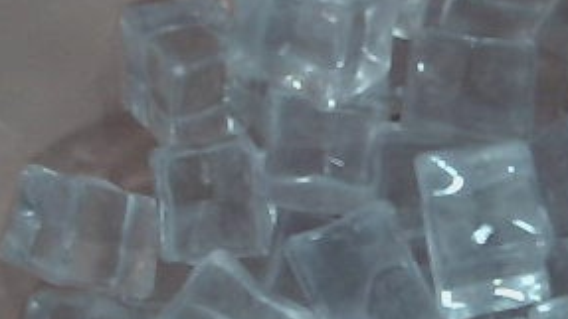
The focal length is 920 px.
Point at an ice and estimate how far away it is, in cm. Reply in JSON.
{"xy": [82, 232], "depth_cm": 17.1}
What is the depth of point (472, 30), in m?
0.169
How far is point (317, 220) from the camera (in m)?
0.168
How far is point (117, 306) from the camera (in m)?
0.171
